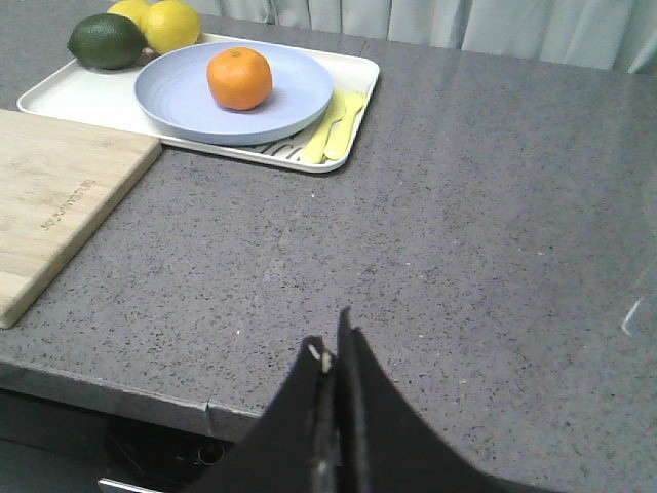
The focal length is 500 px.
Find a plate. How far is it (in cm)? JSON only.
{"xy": [171, 91], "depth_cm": 61.0}
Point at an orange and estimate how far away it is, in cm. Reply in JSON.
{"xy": [240, 82], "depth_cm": 54.8}
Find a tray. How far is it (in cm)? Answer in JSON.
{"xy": [80, 95], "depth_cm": 60.3}
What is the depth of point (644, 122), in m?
0.623
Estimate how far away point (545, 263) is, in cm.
43.8
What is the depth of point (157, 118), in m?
0.519
